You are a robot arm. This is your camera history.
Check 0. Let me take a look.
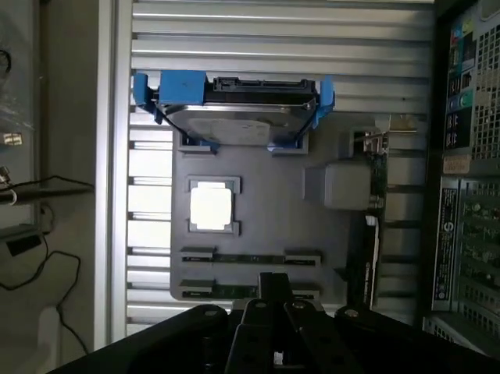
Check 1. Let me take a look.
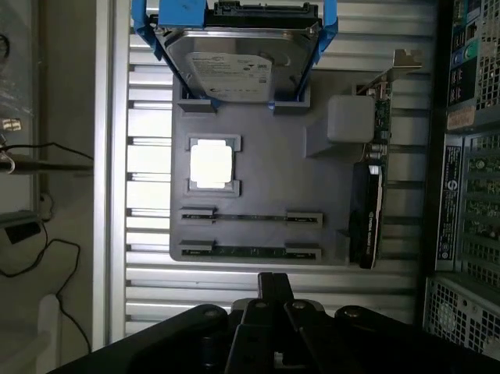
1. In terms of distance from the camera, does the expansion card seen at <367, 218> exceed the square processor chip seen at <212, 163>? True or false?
False
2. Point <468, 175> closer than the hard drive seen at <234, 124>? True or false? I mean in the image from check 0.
False
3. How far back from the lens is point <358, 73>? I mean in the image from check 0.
About 333 mm
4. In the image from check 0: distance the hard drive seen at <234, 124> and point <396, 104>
About 208 mm
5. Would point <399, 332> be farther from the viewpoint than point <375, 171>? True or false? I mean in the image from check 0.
False
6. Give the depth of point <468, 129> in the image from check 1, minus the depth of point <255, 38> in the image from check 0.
-52 mm
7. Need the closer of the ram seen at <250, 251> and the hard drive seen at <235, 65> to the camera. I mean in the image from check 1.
The hard drive
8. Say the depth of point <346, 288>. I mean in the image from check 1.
About 341 mm
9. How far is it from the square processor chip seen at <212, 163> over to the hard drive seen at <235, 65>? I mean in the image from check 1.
About 114 mm
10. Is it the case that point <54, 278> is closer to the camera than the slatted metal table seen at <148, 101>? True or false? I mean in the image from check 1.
False
